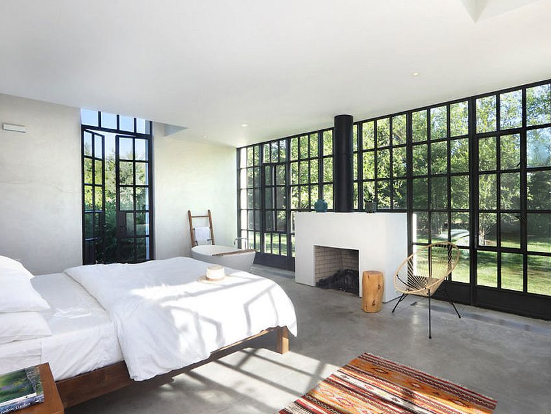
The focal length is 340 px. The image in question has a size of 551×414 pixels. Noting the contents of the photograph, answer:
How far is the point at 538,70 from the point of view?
3228 millimetres

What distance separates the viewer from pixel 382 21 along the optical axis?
2539mm

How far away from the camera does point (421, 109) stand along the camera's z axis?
4633 millimetres

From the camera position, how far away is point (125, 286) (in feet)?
9.41

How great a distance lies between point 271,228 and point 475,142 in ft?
14.1

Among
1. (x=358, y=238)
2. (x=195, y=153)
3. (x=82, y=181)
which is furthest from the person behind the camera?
(x=195, y=153)

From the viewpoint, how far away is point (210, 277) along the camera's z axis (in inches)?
121

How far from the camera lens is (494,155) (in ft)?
12.8

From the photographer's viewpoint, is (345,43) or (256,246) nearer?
(345,43)

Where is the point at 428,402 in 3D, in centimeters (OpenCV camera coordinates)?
(102, 130, 212)

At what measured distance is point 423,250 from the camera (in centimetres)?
450

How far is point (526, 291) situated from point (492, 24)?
9.61ft

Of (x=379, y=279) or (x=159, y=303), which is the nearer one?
(x=159, y=303)

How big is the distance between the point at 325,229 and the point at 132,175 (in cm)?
376

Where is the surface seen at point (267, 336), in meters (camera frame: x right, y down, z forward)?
(-0.07, 1.31, 3.45)

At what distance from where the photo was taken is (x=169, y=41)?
10.0ft

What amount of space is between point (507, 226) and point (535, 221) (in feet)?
0.97

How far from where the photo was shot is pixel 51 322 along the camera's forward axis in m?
2.26

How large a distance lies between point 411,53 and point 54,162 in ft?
17.0

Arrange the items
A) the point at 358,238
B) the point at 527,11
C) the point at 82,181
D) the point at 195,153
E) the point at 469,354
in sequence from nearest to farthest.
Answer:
the point at 527,11 → the point at 469,354 → the point at 358,238 → the point at 82,181 → the point at 195,153

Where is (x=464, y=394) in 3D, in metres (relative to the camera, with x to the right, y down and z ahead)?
(1.31, 1.30, 2.19)

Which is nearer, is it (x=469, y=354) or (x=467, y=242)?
(x=469, y=354)

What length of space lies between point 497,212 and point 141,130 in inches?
240
